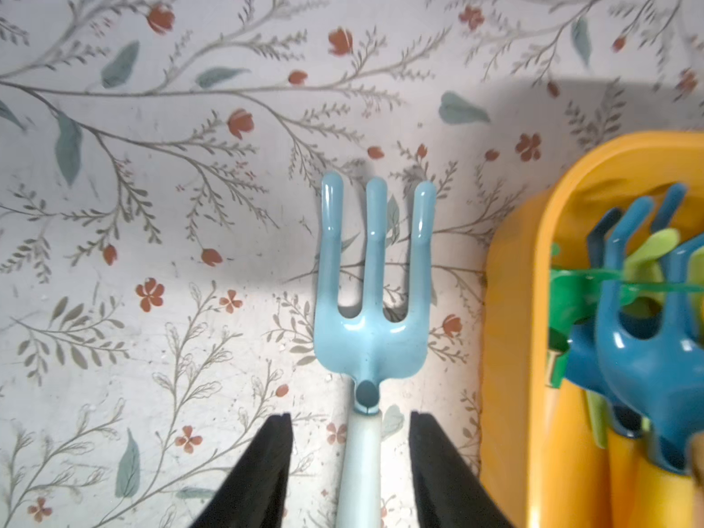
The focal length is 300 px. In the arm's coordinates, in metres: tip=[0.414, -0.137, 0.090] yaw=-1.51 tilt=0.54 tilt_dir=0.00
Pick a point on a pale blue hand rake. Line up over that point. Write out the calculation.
Pale blue hand rake: pixel (374, 311)
Where the gripper would land: (341, 368)
Gap right in the image ≈ 0.019 m
Gap up in the image ≈ 0.028 m
Image right, in the arm's axes = (cos(yaw), sin(yaw)) = (cos(-1.51), sin(-1.51)) = (0.061, -0.998)
Image up, in the arm's axes = (-sin(yaw), cos(yaw)) = (0.998, 0.061)
Move = gap right × image right + gap up × image up = 0.019 × (0.061, -0.998) + 0.028 × (0.998, 0.061) = (0.029, -0.017) m
Target = tip + move = (0.414, -0.137) + (0.029, -0.017) = (0.443, -0.154) m
Distance to move = √(0.029² + (-0.017)²) = 0.034 m
Lined up to begin with (within 0.02 m)? 0.034 ≥ 0.02, so no
